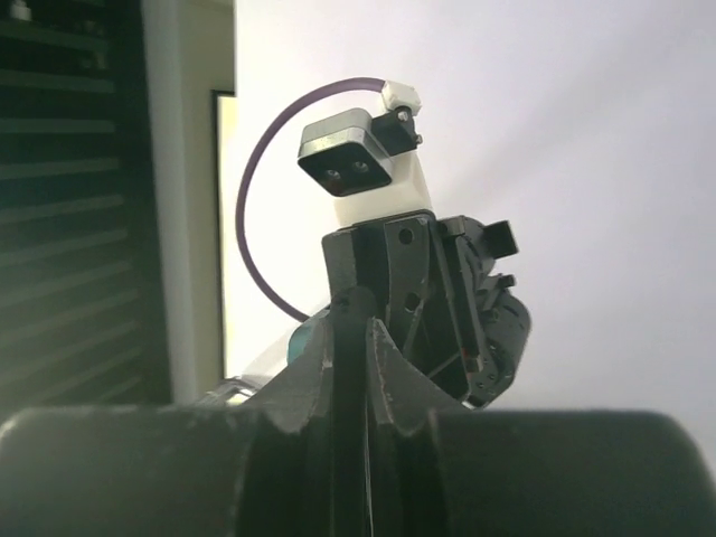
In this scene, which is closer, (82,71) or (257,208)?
(257,208)

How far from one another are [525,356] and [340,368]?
667 mm

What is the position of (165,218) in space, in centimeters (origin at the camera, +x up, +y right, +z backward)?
(37.9, -132.1, -295.5)

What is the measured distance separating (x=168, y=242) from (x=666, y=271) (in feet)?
9.788

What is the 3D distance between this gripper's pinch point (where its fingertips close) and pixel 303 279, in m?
0.707

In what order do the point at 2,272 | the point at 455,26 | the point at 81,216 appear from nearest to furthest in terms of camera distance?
the point at 455,26, the point at 2,272, the point at 81,216

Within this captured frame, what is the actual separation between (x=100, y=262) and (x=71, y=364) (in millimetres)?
605

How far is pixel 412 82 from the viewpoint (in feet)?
2.205

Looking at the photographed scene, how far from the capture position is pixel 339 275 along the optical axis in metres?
0.243

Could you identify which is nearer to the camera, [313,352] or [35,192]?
[313,352]

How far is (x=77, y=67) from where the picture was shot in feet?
7.569

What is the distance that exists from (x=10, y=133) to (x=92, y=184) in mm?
460

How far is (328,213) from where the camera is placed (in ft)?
2.568

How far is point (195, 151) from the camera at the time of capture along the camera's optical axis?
3.039 meters

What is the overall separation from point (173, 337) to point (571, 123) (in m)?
3.117

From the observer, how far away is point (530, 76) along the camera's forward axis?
59.3 cm

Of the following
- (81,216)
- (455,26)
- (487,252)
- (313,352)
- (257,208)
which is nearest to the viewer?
(313,352)

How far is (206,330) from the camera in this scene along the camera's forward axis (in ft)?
10.931

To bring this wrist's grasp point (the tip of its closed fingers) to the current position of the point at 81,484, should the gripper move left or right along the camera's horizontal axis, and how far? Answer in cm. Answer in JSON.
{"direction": "left", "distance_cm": 1.8}

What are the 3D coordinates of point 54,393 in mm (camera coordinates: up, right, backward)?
(-661, -1696, -2402)

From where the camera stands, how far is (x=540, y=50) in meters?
0.579

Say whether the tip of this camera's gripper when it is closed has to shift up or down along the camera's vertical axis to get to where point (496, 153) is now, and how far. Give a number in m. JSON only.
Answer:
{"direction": "up", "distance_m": 0.195}

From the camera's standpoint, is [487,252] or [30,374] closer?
[487,252]

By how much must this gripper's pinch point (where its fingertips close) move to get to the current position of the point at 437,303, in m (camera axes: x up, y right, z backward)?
(0.002, 0.043, -0.081)

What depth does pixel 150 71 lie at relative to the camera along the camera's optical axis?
8.781ft

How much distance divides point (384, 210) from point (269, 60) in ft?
2.195

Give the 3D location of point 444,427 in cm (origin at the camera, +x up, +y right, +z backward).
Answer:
(-1.4, 0.8, -3.9)
